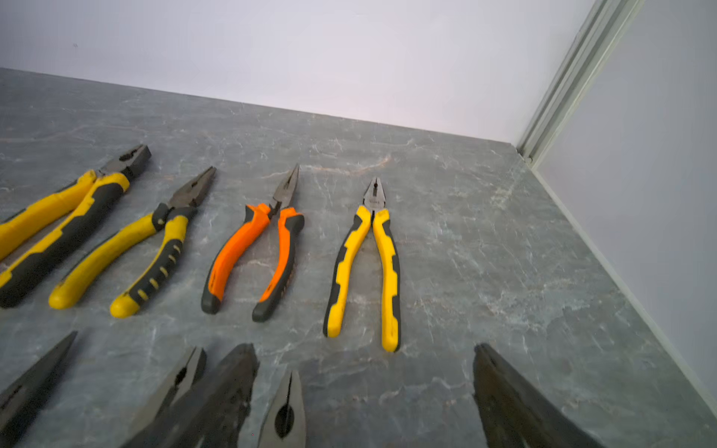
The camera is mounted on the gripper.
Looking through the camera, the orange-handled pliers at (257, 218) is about 8.6in away.
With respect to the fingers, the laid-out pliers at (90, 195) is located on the left.
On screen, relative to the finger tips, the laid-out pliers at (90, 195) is higher.
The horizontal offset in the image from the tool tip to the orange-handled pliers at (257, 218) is 3.6in to the left.
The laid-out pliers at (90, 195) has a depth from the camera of 8.6in.
